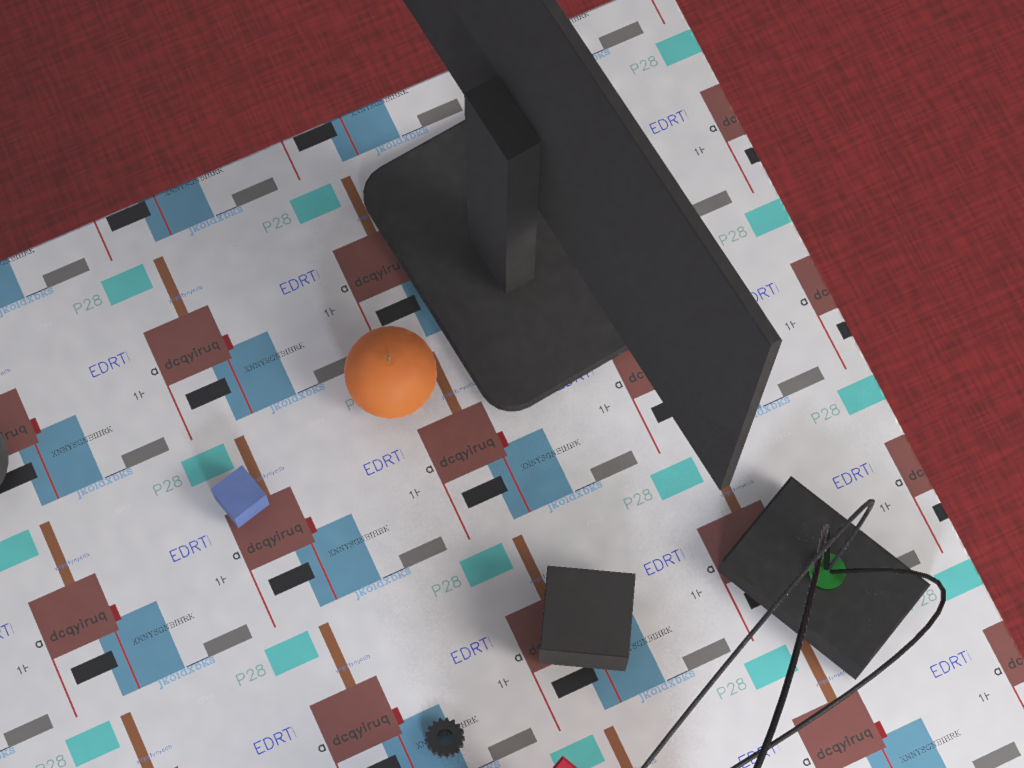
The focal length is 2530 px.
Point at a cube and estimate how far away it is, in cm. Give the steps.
Pixel: (240, 496)
Edge pixels: (226, 478), (254, 515)
Size in pixels = sqrt((254 - 226)^2 + (515 - 478)^2) = 46 px
Actual size ≈ 3.4 cm
Depth = focal length * actual size / size in pixels = 2530 * 3.4 / 46 = 187.0 cm
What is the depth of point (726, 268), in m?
1.41
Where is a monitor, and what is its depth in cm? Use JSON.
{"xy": [598, 213], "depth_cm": 160.7}
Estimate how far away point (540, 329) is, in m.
1.89
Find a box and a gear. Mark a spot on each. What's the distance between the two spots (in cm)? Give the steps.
Box: pixel (587, 618), depth ≈ 178.2 cm
Gear: pixel (437, 731), depth ≈ 180.1 cm
Difference across the image ≈ 13.4 cm
Depth difference = 180.1 - 178.2 = 1.9 cm
Total distance = sqrt(difference across the image^2 + depth difference^2) = sqrt(13.4^2 + 1.9^2) = 13.5 cm
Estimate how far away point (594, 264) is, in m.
1.70
